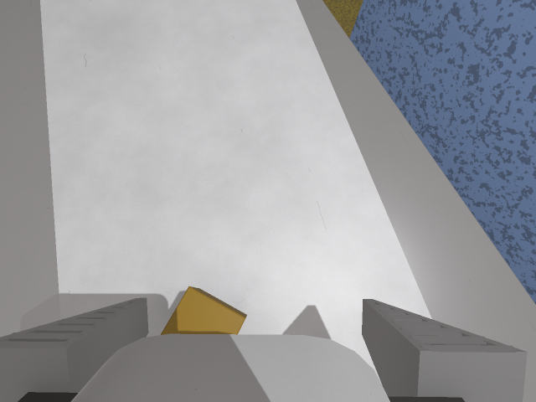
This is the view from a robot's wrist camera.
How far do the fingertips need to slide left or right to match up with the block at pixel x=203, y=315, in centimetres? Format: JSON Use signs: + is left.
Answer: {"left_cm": 2.8}
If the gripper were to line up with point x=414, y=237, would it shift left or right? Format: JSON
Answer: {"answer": "right"}
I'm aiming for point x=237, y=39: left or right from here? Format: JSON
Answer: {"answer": "left"}
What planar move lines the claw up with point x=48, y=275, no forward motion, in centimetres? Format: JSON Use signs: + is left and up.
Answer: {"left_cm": 14.0, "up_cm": 0.0}
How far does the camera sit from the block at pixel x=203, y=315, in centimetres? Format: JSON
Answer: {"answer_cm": 15.7}
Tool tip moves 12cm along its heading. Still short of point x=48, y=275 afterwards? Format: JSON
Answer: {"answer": false}
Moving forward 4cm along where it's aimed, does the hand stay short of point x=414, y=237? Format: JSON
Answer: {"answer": true}
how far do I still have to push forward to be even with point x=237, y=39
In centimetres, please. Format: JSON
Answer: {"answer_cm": 14.5}
